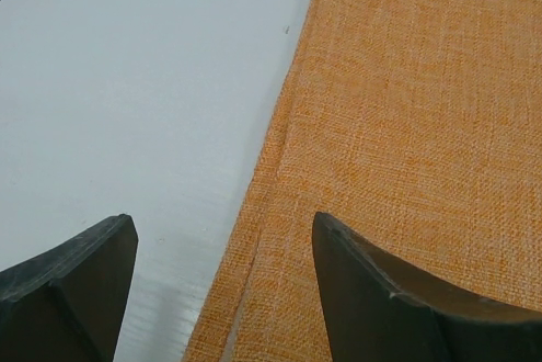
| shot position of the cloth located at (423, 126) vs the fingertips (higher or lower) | Higher |
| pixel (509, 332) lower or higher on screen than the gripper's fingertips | Lower |
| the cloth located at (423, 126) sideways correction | Right 102 millimetres |
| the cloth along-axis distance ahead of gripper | 75 millimetres |
